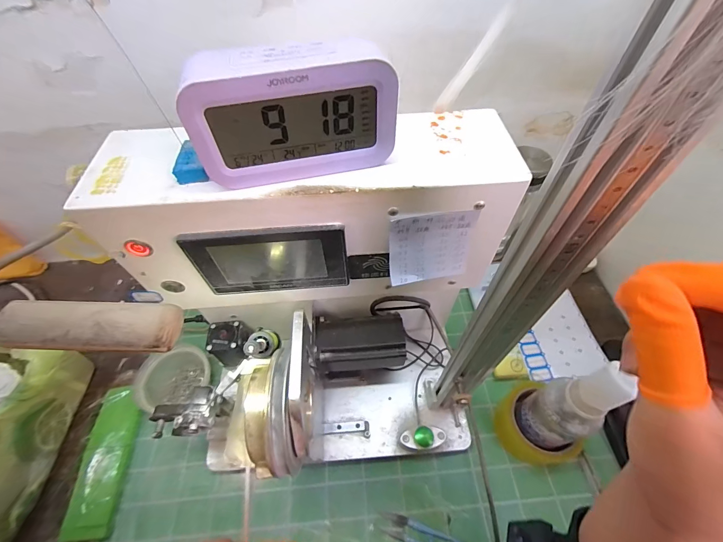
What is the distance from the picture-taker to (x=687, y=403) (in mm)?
133

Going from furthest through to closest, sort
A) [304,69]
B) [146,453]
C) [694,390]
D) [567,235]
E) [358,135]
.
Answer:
[146,453] → [358,135] → [304,69] → [567,235] → [694,390]

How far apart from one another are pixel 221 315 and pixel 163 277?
0.143 meters

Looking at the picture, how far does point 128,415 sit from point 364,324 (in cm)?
35.7

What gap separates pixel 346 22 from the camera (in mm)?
388

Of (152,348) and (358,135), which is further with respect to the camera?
(358,135)

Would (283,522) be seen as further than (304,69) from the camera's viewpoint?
Yes

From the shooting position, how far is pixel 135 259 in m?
0.294

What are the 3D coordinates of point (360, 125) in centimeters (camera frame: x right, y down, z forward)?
(-0.1, -10.2, 23.1)

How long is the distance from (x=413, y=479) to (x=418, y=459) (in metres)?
0.024

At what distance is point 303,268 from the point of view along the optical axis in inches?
14.57

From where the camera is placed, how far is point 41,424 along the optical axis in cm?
42.9

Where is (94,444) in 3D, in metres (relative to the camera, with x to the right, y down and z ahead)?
(-0.361, 0.234, 0.444)

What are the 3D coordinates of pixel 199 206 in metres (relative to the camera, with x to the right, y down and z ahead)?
(-0.123, -0.049, 0.250)

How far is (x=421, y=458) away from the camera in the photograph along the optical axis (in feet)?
1.443

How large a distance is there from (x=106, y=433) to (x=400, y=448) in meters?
0.402

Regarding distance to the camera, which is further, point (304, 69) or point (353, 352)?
point (353, 352)

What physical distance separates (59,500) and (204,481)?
172 mm

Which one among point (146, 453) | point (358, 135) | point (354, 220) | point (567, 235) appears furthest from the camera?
point (146, 453)

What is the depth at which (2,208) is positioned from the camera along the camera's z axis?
2.048ft

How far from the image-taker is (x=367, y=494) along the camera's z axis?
1.368ft

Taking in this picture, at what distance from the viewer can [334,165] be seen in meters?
0.252

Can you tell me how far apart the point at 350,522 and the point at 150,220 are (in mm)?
406
